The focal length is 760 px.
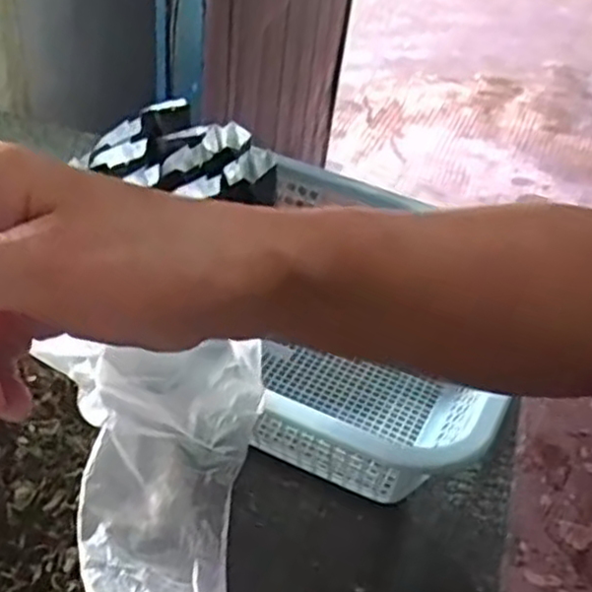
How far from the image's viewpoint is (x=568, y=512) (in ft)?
4.715

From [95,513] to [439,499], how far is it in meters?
0.267

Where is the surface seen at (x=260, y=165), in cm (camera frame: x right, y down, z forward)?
(-2.7, -9.2, 56.0)

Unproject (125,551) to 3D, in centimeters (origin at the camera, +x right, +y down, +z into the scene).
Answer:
(-6.9, 10.2, 29.3)

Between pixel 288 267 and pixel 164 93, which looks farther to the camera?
pixel 164 93

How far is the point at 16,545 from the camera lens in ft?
1.032

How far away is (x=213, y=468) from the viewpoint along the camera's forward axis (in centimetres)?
33.0

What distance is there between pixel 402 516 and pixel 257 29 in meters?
0.784

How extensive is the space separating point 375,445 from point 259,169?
23.7 centimetres

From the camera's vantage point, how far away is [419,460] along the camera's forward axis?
16.15 inches

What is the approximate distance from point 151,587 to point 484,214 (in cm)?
19.8

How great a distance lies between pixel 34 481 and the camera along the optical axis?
32.4 centimetres

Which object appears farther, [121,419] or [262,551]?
[262,551]

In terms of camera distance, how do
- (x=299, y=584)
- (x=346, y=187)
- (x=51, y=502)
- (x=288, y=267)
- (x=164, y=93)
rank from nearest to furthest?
1. (x=288, y=267)
2. (x=51, y=502)
3. (x=299, y=584)
4. (x=346, y=187)
5. (x=164, y=93)

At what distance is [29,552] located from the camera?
31.2 centimetres

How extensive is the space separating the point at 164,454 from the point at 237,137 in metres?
0.323

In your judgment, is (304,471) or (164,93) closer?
(304,471)

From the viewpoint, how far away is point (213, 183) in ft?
1.762

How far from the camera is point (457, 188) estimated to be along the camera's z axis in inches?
99.35

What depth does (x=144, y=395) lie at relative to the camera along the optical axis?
0.347m

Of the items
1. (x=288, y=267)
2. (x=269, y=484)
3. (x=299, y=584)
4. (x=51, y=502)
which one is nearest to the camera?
(x=288, y=267)

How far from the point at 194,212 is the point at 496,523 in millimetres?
343

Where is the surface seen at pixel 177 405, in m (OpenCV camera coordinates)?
(-0.056, 0.052, 0.352)
